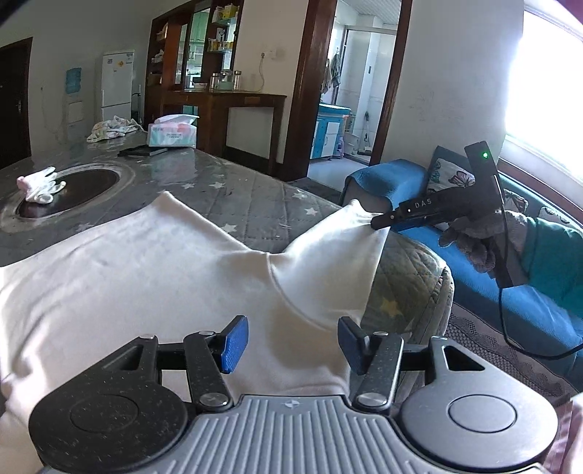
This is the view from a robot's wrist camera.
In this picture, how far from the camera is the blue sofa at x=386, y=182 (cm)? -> 103 cm.
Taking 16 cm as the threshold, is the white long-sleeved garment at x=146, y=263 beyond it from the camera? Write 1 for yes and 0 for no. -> 1
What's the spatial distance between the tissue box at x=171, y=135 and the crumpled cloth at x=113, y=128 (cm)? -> 41 cm.
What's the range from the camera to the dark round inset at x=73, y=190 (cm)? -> 37 cm.
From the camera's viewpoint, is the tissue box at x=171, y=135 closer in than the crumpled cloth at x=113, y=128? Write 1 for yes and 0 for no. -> 1
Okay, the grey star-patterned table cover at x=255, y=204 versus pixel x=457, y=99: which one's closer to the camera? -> The grey star-patterned table cover at x=255, y=204.
